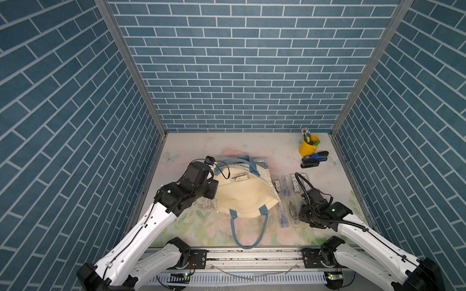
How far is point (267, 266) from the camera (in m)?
0.745
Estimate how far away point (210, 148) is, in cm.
116.6
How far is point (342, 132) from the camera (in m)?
1.198
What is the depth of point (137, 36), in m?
0.819
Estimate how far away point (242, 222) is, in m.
0.855
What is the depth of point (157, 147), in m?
1.216
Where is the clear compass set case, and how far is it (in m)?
(275, 179), 0.997 m
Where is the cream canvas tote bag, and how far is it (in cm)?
(246, 189), 96.6 cm
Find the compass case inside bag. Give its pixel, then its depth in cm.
(239, 178), 97.0 cm
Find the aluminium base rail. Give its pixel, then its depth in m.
(226, 270), 0.731 m
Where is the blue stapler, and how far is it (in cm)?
(322, 156), 107.2 cm
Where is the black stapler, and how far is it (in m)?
(306, 163), 1.048 m
